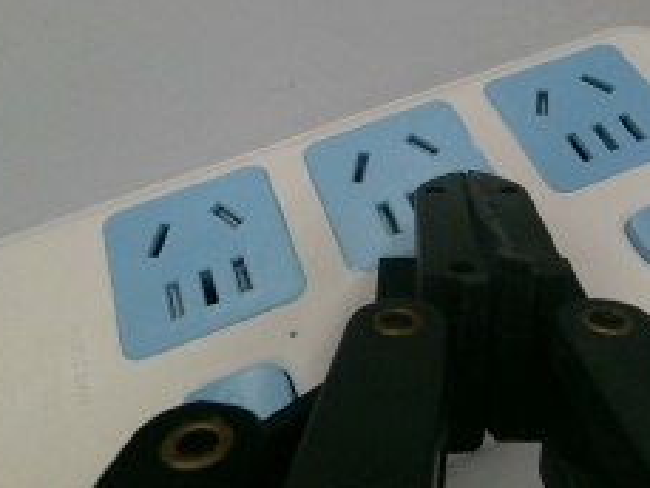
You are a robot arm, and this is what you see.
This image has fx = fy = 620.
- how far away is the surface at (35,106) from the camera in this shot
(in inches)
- That's 7.9 in.
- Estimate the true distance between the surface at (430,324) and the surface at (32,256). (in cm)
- Best guess: 9.1 cm.
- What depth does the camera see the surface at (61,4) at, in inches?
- The camera is 8.9 in from the surface at (61,4).
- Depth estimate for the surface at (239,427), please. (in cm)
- The camera is 6.5 cm from the surface at (239,427).
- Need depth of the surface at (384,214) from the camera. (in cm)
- The surface at (384,214) sits about 12.0 cm away.
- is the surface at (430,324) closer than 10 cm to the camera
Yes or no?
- Yes.
